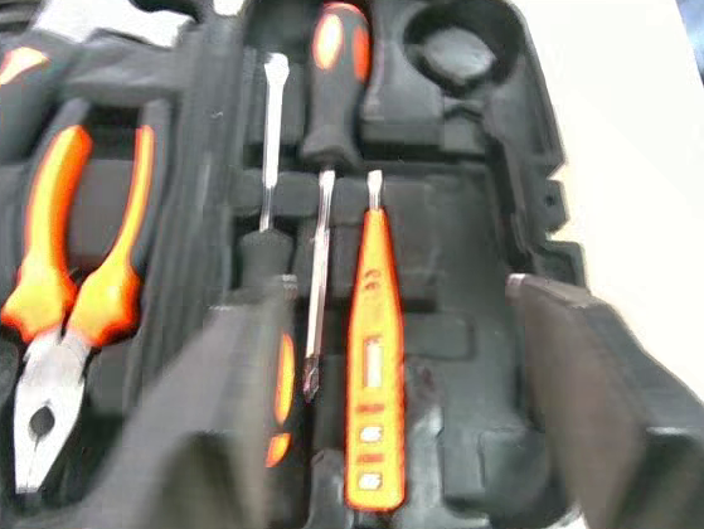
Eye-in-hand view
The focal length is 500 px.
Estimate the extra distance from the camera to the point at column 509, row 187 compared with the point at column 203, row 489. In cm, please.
11.6 cm
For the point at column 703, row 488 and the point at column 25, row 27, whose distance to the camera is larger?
the point at column 25, row 27
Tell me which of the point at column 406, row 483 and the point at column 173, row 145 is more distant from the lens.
the point at column 173, row 145
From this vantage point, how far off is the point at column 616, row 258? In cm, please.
21.7 cm
